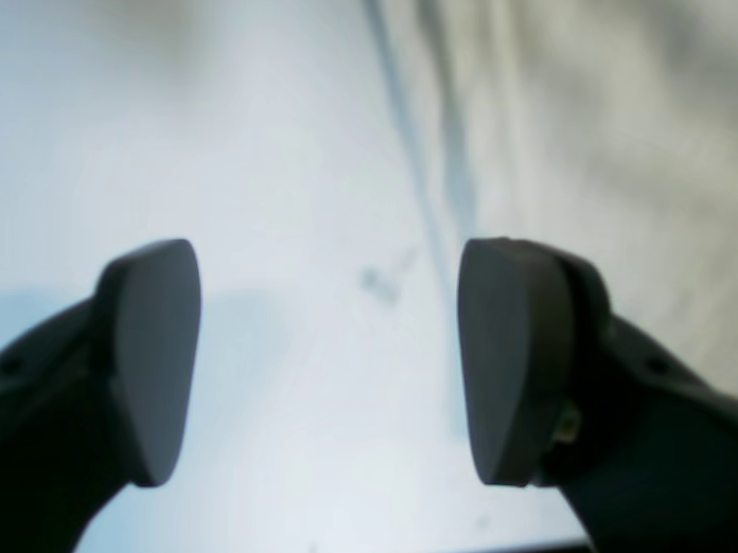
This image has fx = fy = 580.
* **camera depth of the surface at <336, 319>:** 0.17 meters
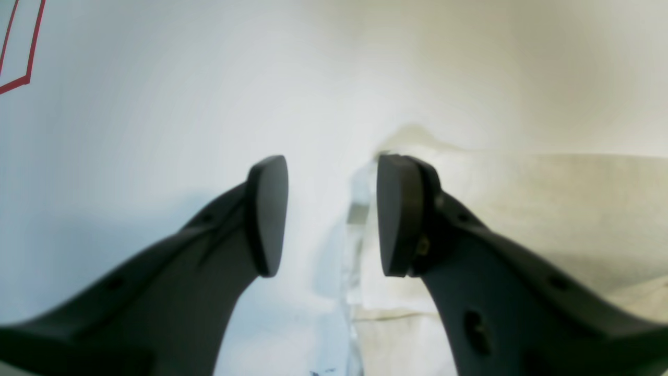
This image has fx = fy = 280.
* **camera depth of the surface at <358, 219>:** 0.20 meters
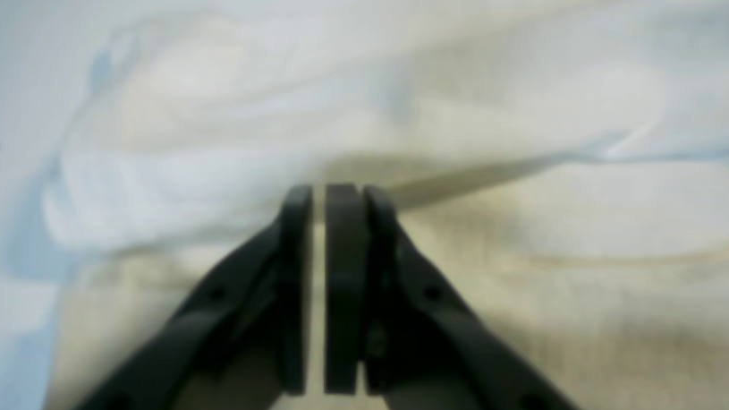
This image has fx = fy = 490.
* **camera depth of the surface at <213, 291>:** 0.09 meters
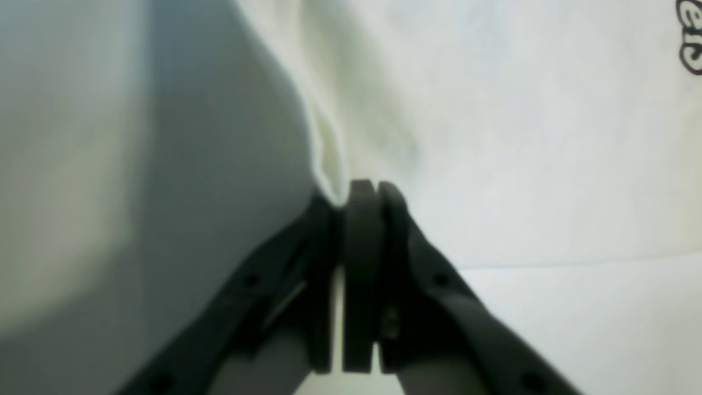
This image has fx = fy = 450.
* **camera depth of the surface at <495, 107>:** 0.17 meters
